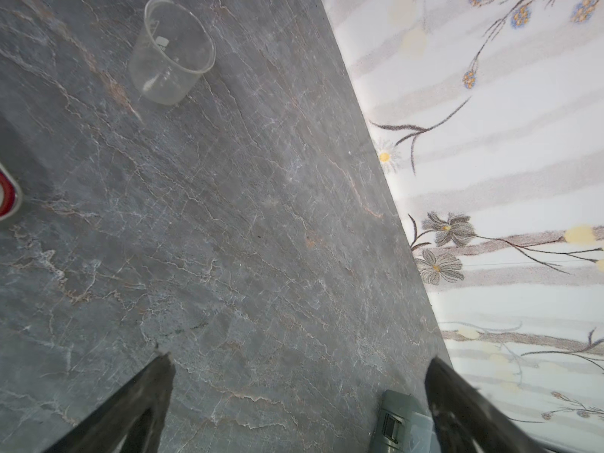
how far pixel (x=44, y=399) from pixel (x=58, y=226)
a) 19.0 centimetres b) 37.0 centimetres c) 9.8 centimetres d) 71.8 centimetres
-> c
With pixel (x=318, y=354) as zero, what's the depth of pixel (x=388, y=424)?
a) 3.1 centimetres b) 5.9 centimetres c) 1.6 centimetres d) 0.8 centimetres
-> b
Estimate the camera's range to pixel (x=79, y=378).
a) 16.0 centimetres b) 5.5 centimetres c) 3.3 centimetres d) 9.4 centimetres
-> a
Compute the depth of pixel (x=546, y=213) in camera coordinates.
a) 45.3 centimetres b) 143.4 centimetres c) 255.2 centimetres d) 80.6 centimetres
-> a
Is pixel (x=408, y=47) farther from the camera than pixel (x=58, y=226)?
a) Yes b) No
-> a
